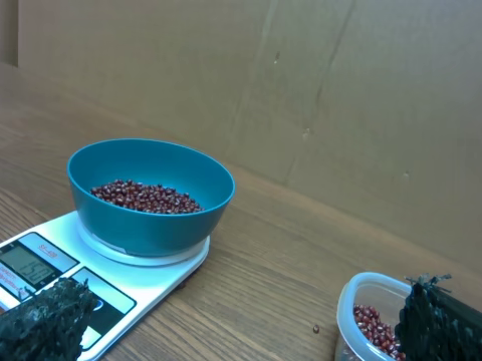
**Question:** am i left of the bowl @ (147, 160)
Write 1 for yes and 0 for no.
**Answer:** 0

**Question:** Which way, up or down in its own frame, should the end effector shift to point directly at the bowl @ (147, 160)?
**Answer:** down

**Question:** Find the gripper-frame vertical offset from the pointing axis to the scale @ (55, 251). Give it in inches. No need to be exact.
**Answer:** 5 down

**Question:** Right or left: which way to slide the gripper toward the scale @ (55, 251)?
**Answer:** left

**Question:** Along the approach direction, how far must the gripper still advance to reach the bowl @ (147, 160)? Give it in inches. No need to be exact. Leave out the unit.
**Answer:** 12

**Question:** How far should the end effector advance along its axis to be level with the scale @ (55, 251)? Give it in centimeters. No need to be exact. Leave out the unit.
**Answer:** 18

